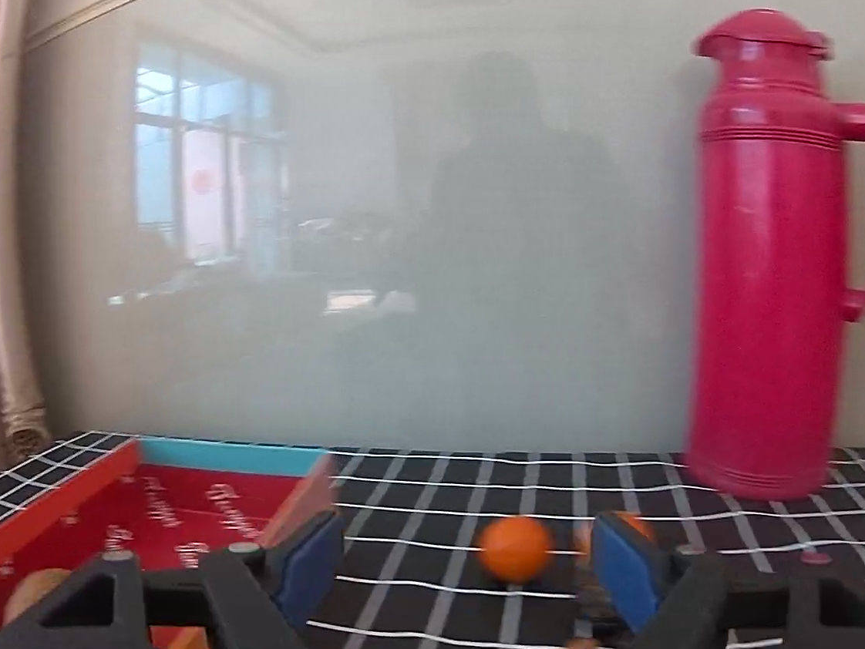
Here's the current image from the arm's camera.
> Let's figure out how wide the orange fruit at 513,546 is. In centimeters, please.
Approximately 4.1 centimeters.
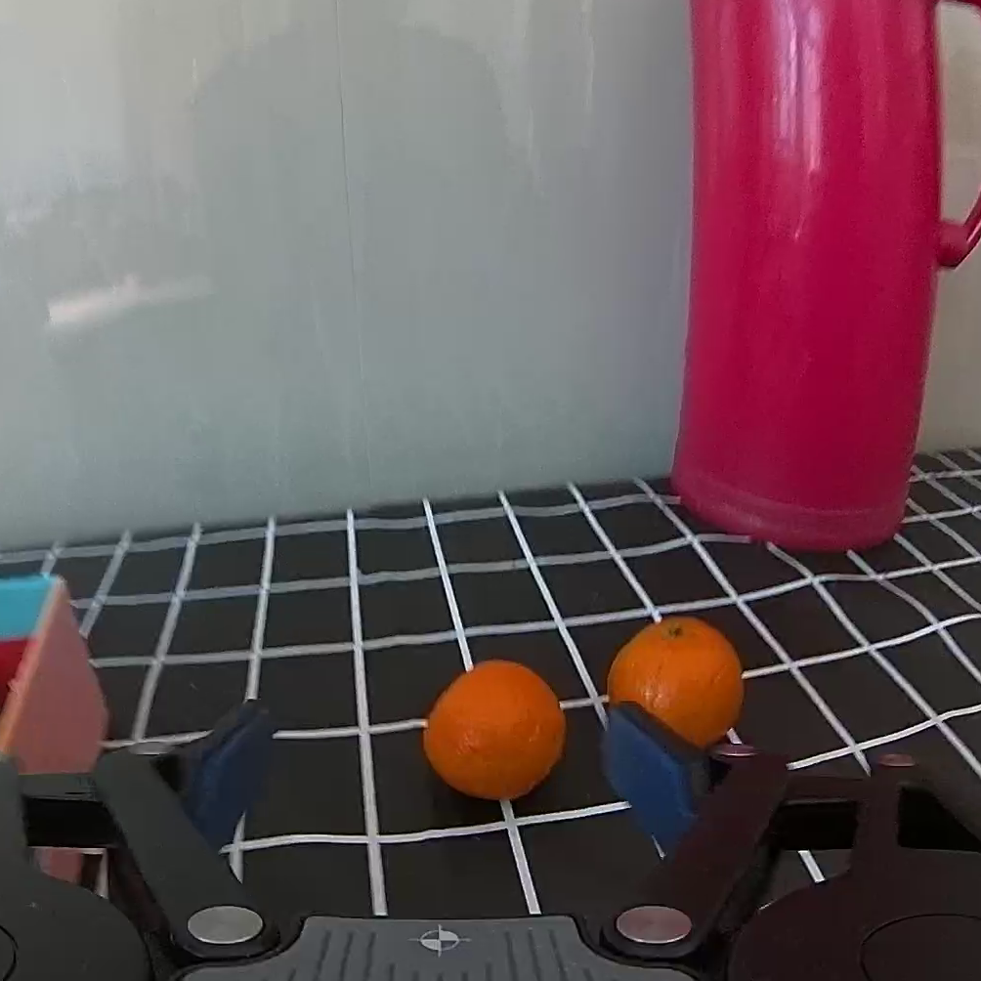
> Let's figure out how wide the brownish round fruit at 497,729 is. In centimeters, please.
Approximately 3.6 centimeters.
